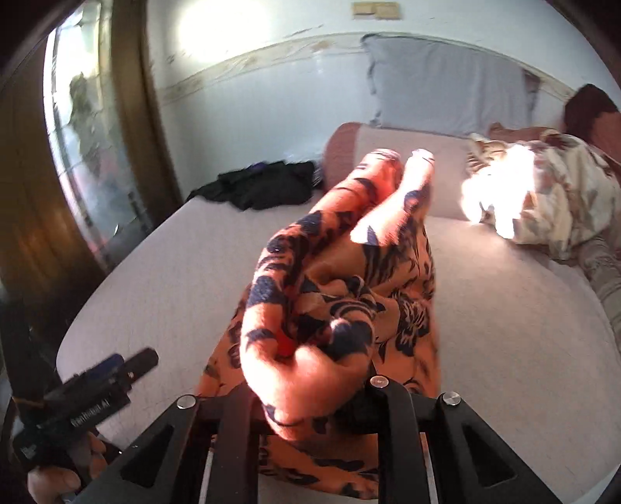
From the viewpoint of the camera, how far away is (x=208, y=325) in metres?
0.464

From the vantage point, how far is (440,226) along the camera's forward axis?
62.1cm

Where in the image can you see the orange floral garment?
[342, 279]

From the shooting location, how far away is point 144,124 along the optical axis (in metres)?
0.758

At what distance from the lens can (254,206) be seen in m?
0.722

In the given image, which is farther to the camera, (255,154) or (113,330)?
(255,154)

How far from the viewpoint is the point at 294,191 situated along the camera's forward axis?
69.8cm

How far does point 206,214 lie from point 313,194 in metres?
0.450

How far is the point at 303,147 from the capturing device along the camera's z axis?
88.9 centimetres

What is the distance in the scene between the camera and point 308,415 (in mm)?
66

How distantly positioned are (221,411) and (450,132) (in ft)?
2.778

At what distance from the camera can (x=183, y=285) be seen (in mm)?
573

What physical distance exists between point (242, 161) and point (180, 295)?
0.746 meters

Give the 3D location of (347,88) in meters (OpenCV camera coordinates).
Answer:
(0.122, -0.678, 0.683)

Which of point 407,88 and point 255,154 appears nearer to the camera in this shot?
point 407,88

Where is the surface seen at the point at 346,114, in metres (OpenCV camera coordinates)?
(0.119, -0.597, 0.756)

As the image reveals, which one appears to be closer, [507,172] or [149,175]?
[507,172]
